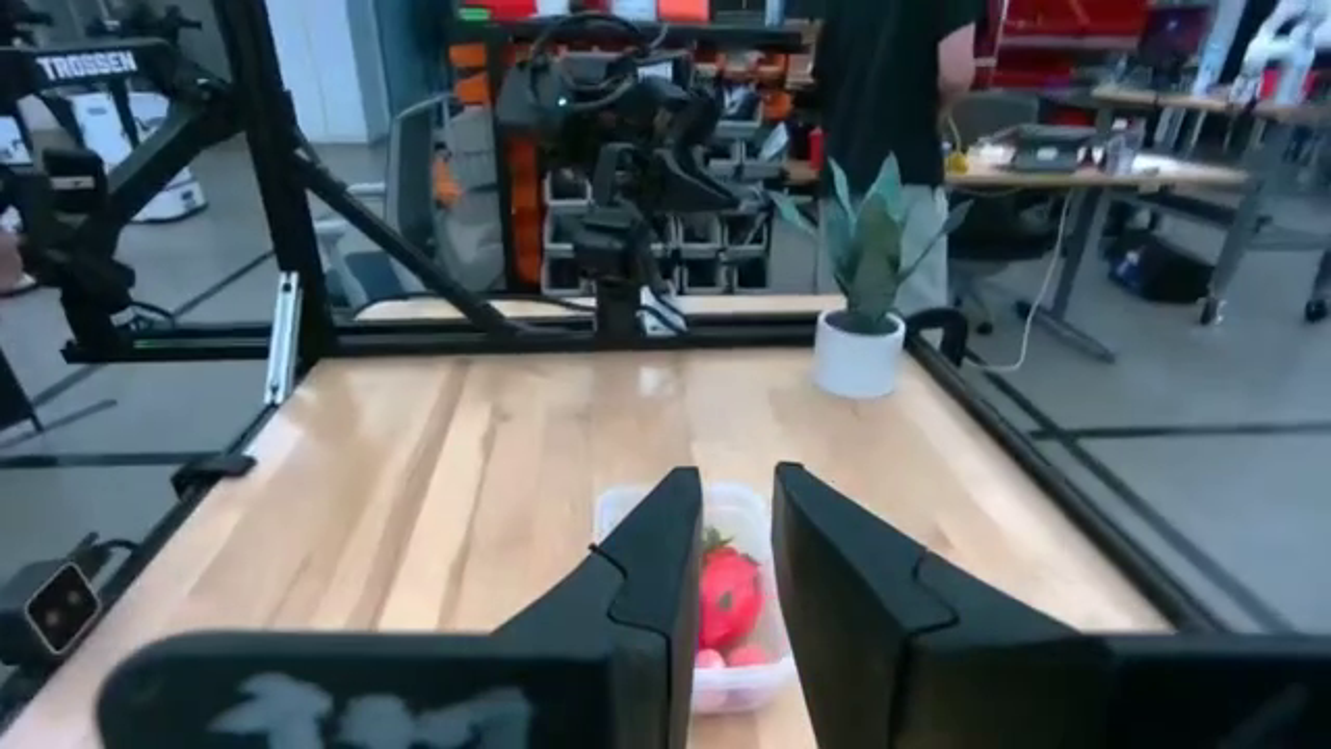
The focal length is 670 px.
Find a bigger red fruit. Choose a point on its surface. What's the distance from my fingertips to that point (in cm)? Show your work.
Where the fingertips would meet: at (732, 494), depth ≈ 10.9 cm
Bigger red fruit: at (728, 581), depth ≈ 42.0 cm
Forward = object depth − fingertip depth = 42.0 − 10.9 = 31.1 cm
Right of the fingertips ≈ 2.8 cm
Down from the fingertips ≈ 10.8 cm
Total distance = √(forward² + right² + down²) = √(31.1² + 2.8² + 10.8²) = 33.0 cm
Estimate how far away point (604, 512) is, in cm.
47.5
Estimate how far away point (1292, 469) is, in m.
2.23
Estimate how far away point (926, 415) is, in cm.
71.0
